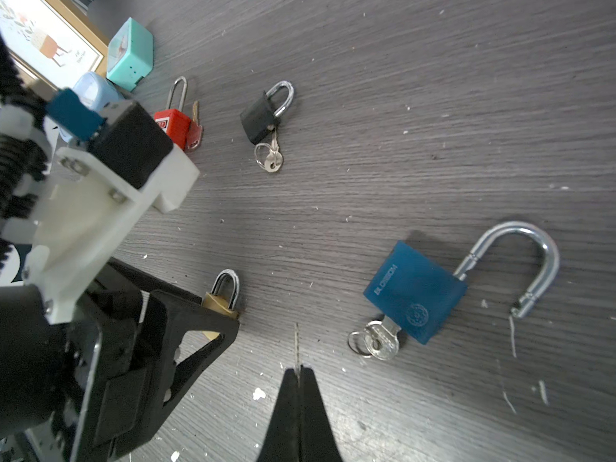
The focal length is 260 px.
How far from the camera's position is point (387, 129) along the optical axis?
0.166m

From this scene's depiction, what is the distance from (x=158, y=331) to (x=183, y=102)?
257 mm

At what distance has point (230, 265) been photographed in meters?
0.214

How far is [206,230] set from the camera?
0.236 meters

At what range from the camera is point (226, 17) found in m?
0.276

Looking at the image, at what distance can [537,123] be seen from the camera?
12.9 centimetres

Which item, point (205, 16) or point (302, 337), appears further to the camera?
point (205, 16)

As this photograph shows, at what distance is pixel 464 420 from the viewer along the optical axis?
4.84 inches

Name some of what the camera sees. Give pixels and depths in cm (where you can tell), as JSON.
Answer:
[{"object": "thin toothed key", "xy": [297, 343]}, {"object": "black padlock", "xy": [262, 116], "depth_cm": 20.7}, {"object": "red padlock", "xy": [172, 124], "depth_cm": 26.1}, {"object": "blue padlock", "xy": [414, 295], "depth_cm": 13.0}]

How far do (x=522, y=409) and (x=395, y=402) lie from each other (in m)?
0.054

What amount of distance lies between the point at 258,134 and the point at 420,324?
171 mm

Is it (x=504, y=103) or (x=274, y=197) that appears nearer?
(x=504, y=103)

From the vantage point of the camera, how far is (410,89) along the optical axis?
0.163 m

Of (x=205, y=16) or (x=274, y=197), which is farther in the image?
(x=205, y=16)

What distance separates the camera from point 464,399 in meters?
0.124

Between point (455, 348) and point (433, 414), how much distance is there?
1.27 inches

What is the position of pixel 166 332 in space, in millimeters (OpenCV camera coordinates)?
(-68, 45, 121)

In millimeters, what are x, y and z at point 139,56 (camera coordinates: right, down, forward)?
(-217, -211, 328)
